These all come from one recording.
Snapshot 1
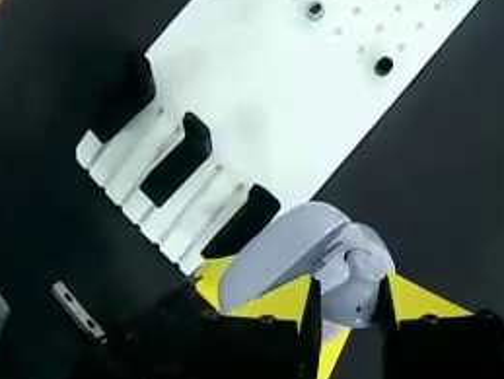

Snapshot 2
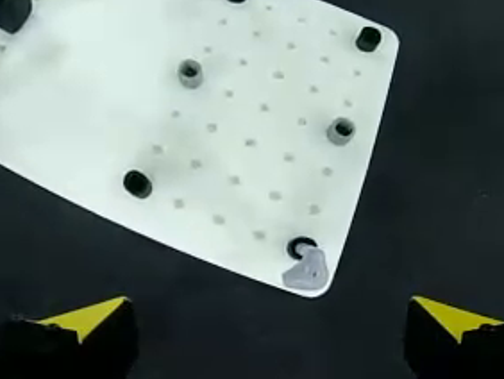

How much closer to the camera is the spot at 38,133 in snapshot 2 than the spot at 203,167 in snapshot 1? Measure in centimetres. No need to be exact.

11 cm

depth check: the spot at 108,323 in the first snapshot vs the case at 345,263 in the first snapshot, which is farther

The spot at 108,323 in the first snapshot

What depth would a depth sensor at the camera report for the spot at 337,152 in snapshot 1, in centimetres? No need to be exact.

Around 27 cm

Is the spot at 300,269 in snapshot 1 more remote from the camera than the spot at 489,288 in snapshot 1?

No

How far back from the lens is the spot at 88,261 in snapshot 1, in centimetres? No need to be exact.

Around 32 cm

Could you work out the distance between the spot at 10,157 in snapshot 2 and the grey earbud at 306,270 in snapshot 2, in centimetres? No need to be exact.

Around 16 cm

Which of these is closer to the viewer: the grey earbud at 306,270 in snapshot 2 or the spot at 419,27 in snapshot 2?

The grey earbud at 306,270 in snapshot 2

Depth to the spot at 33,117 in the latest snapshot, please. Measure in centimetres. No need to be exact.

Around 18 cm

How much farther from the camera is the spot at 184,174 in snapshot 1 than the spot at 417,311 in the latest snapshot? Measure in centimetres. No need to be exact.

17 cm

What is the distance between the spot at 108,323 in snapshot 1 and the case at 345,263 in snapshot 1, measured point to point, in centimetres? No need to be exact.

Around 27 cm

